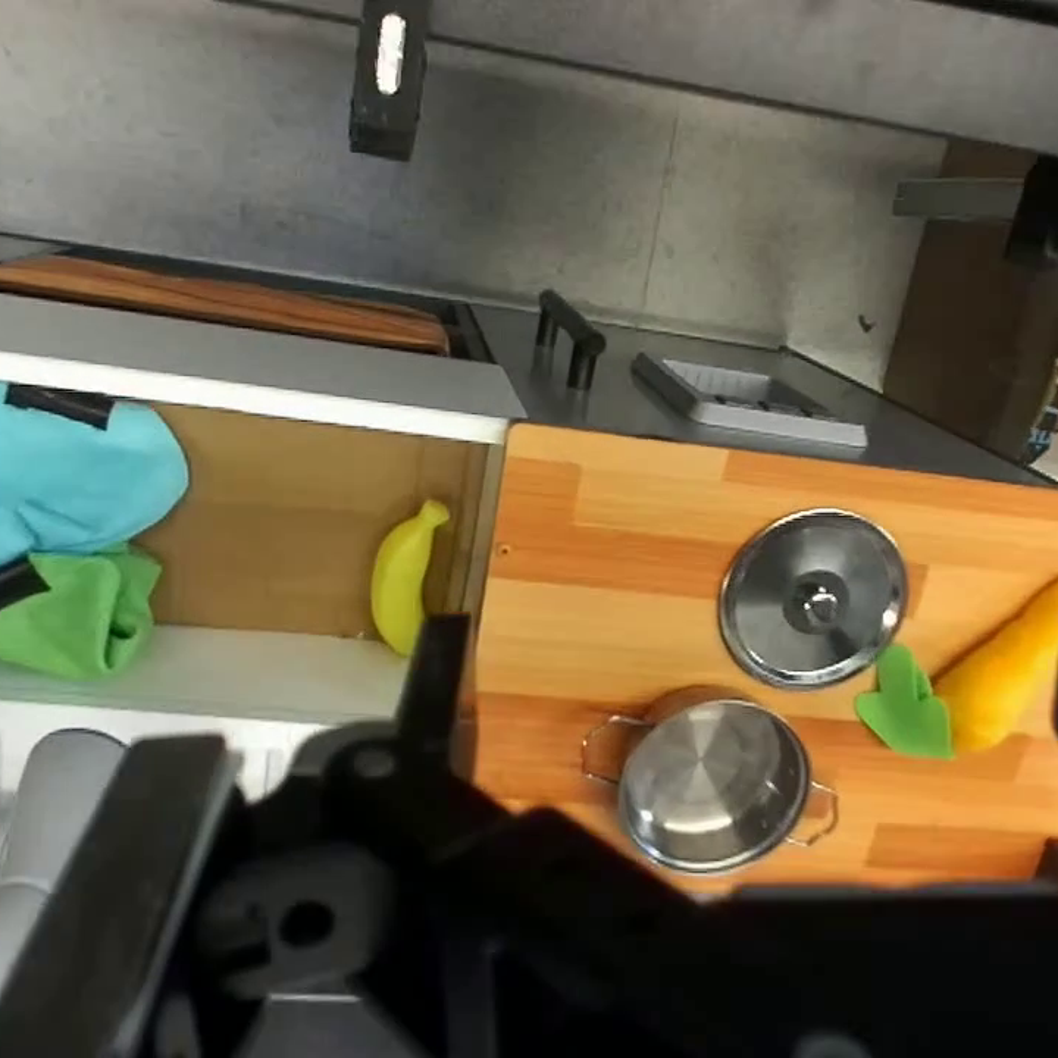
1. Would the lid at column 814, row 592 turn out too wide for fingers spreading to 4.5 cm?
Yep.
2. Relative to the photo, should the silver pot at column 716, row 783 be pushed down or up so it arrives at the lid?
Up.
